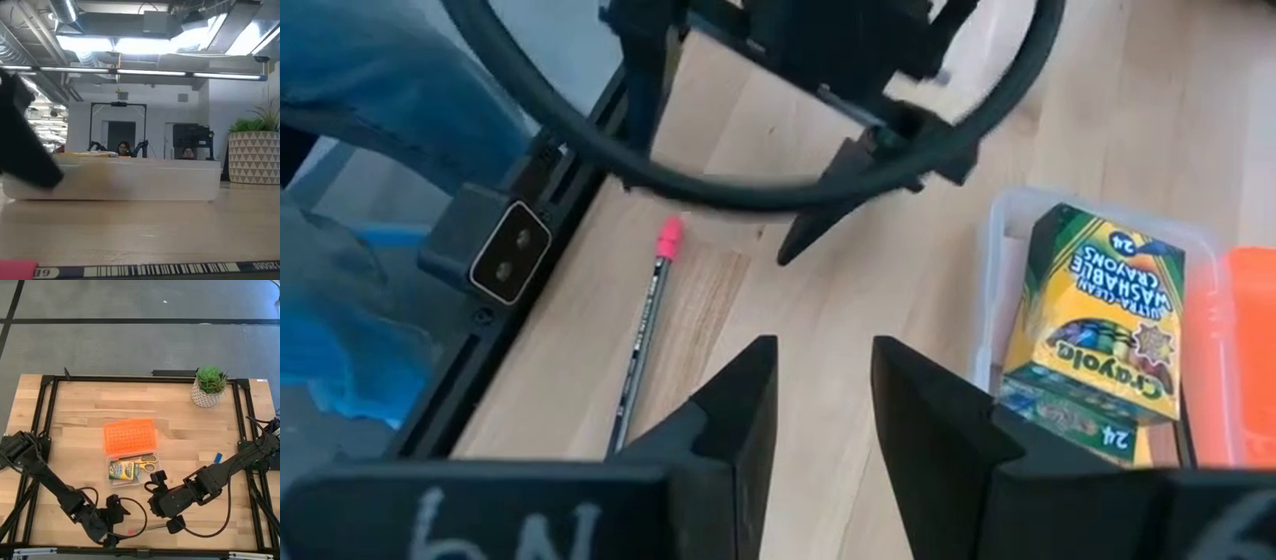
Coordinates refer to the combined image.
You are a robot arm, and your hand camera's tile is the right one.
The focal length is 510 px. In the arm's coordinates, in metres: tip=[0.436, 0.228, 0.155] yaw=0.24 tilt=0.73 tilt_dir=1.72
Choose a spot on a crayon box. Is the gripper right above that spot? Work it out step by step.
Crayon box: at (1091, 325)
Going straight down, the gripper lands at: (771, 428)
Offset right in the image: about 0.153 m
Offset up in the image: about 0.045 m
Image right, in the arm's axes = (cos(yaw), sin(yaw)) = (cos(0.24), sin(0.24)) = (0.971, 0.238)
Image up, in the arm's axes = (-sin(yaw), cos(yaw)) = (-0.238, 0.971)
Move = offset right * image right + offset up * image up = 0.153 * (0.971, 0.238) + 0.045 * (-0.238, 0.971) = (0.138, 0.080) m
New position = tip + move = (0.436, 0.228) + (0.138, 0.080) = (0.574, 0.308) m
Length of the move = sqrt(0.138^2 + 0.080^2) = 0.160 m
Lined up (within 0.02 m)? 0.160 >= 0.02, so no
